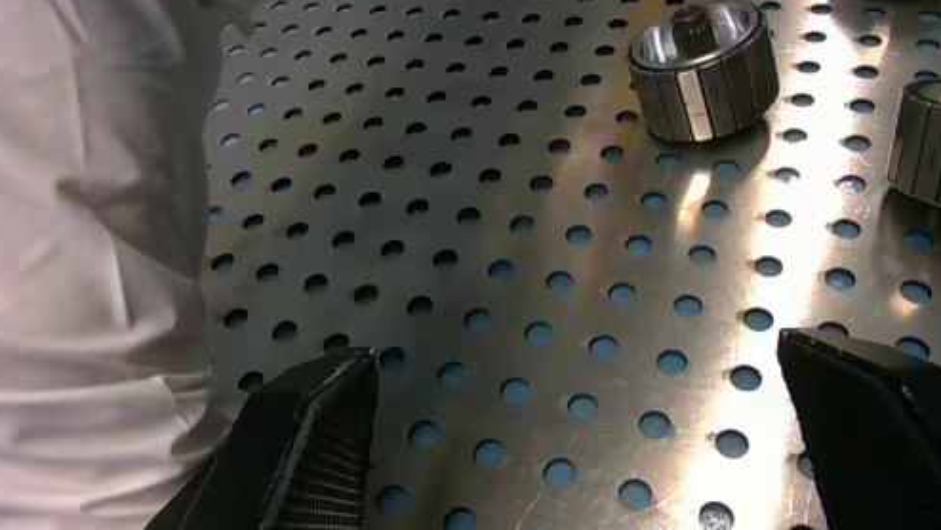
The physical width of the metal roller seen at x=703, y=69 comes out to 3.6 centimetres.
The distance between the camera and the metal roller seen at x=703, y=69 comes out to 19.3 centimetres.
